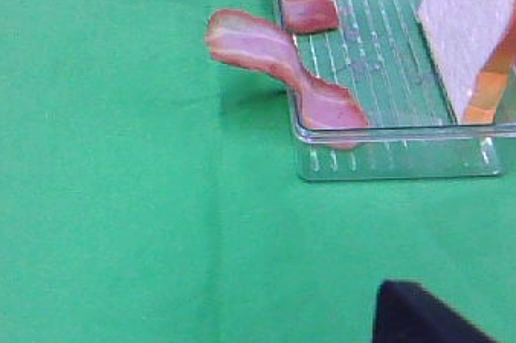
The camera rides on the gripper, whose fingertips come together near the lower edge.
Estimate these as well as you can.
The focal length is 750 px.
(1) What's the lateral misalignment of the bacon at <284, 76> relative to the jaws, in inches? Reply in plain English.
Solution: In the left-right direction, the bacon at <284, 76> is displaced from the claw by 2.6 inches to the right.
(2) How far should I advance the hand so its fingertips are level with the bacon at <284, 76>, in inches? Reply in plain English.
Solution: The gripper's remaining advance to be level with the bacon at <284, 76> is 11.8 inches.
